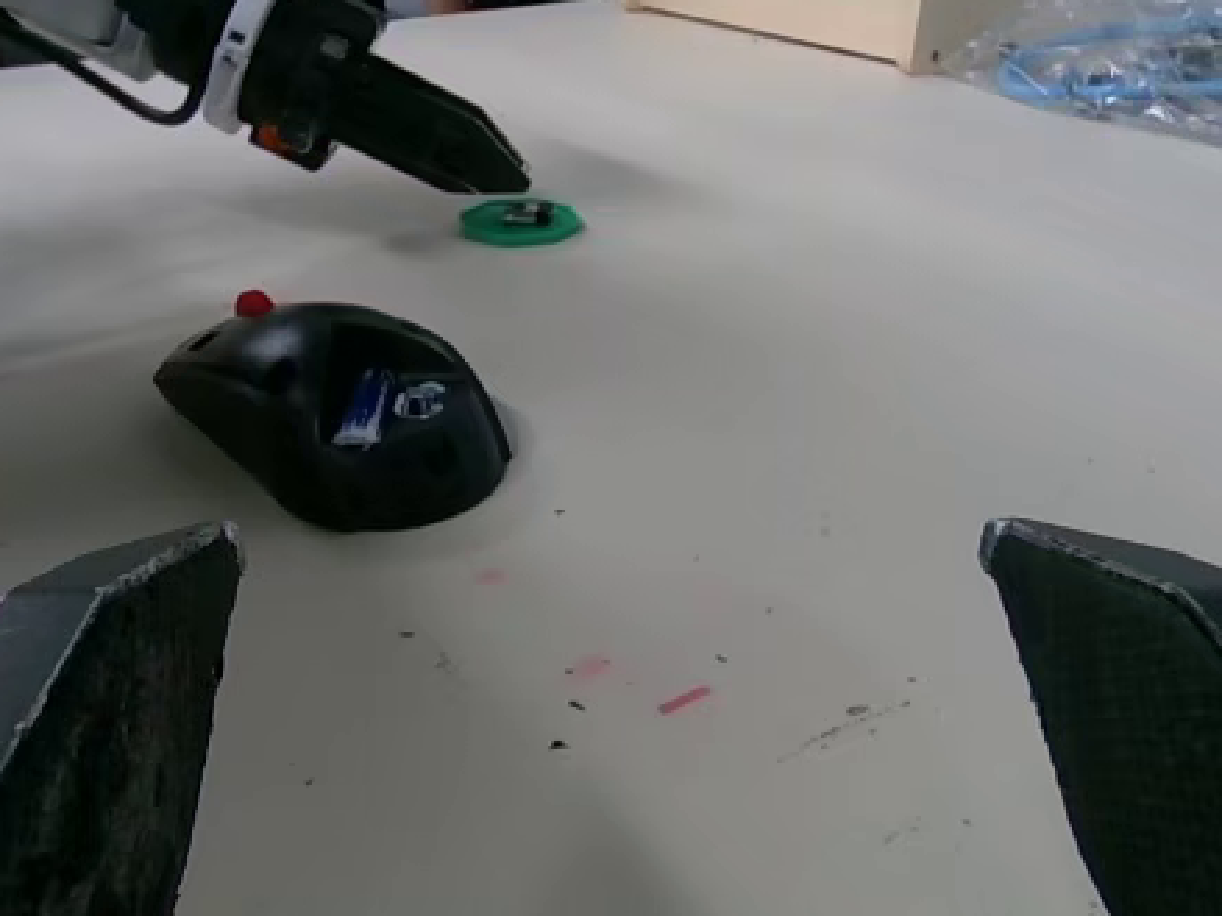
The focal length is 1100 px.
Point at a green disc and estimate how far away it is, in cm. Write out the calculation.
Pixel: (513, 224)
Edge pixels: (463, 224), (583, 224)
Apparent span = 583 - 463 = 120 px
True span ≈ 4.7 cm
Depth = focal length · true span / apparent span = 1100 · 4.7 / 120 = 43.1 cm
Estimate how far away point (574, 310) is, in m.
0.37
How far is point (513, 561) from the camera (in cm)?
24.7
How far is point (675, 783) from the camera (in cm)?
18.8
